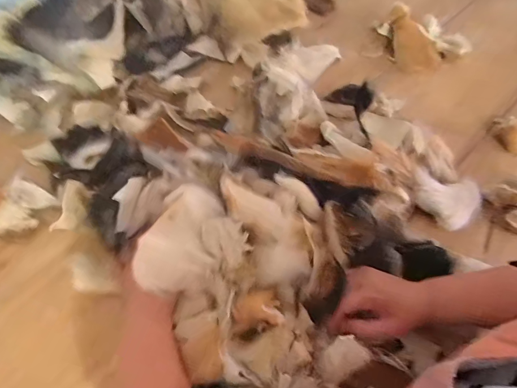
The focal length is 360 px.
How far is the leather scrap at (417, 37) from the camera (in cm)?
70.6
